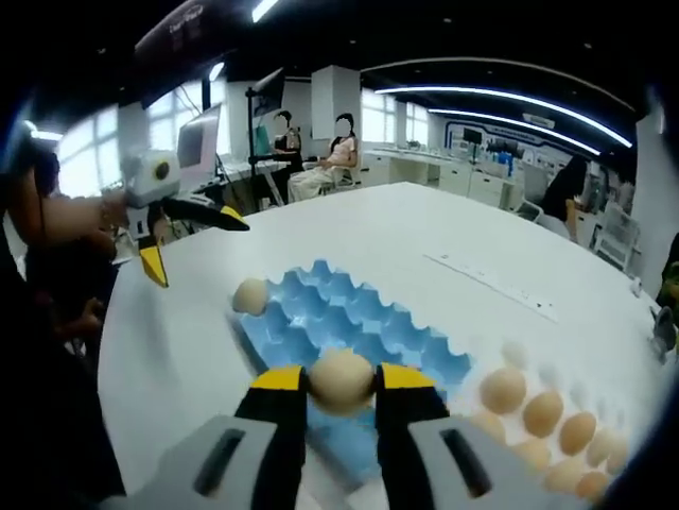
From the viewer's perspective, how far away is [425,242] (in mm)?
436

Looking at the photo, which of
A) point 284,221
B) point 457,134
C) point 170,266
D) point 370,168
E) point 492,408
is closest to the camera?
point 492,408

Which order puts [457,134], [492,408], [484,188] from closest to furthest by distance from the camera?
[492,408], [484,188], [457,134]

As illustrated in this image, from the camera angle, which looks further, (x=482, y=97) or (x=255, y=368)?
(x=482, y=97)

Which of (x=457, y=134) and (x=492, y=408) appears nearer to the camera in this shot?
(x=492, y=408)

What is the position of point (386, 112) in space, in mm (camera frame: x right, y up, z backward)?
(1204, 4070, -4964)

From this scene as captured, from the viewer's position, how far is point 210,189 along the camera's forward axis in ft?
1.78

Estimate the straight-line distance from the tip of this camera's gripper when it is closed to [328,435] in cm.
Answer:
6.7

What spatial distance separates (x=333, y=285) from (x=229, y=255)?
0.24m

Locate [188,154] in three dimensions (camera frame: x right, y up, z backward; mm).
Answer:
(-539, 377, -574)

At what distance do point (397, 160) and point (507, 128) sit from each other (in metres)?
4.59

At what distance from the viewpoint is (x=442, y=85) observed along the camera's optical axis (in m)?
3.44

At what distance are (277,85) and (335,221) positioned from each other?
139.2 centimetres

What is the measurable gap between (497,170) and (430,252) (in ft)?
7.93

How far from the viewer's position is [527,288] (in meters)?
0.29

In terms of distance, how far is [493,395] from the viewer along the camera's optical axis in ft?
0.39

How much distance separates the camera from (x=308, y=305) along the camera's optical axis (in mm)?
247

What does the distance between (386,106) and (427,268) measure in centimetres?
627.6

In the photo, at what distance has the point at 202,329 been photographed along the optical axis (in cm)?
23.1

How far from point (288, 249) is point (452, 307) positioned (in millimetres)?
303

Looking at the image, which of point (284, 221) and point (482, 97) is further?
point (482, 97)

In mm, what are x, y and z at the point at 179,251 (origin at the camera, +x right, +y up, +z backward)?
(-379, 25, -418)

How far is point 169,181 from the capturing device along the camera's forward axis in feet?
0.68

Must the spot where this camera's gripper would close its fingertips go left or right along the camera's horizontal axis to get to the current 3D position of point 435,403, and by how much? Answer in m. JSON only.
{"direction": "right", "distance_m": 0.024}

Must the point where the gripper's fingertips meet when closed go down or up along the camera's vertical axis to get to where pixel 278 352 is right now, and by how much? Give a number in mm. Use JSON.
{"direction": "down", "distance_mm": 27}

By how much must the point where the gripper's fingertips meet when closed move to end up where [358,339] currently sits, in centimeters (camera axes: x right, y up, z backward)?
(0.3, -1.5, -6.8)

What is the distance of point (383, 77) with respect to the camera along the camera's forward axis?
376.0 centimetres
